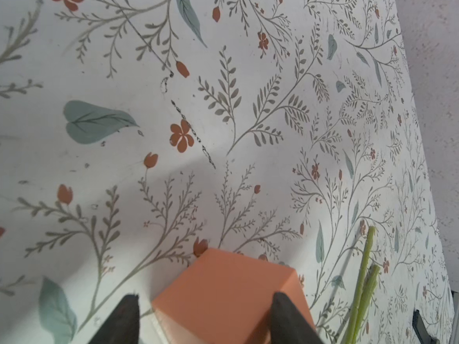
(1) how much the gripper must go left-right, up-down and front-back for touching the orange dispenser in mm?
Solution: 0 mm to the right / 11 mm down / 7 mm forward
